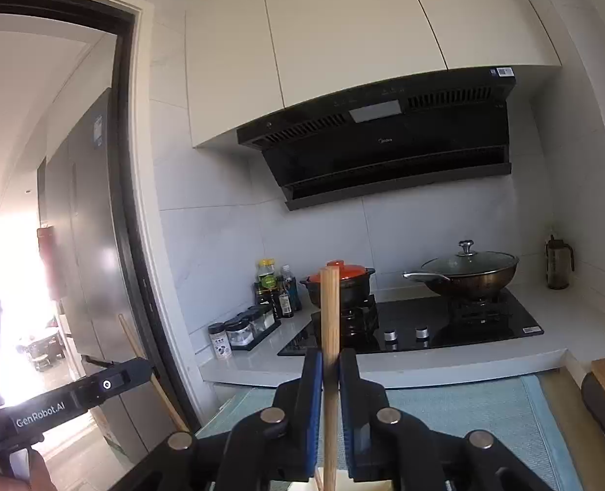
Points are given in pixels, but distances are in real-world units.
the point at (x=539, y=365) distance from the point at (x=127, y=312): 47.6 inches
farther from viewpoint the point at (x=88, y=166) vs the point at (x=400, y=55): the point at (x=88, y=166)
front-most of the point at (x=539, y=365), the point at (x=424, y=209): the point at (x=539, y=365)
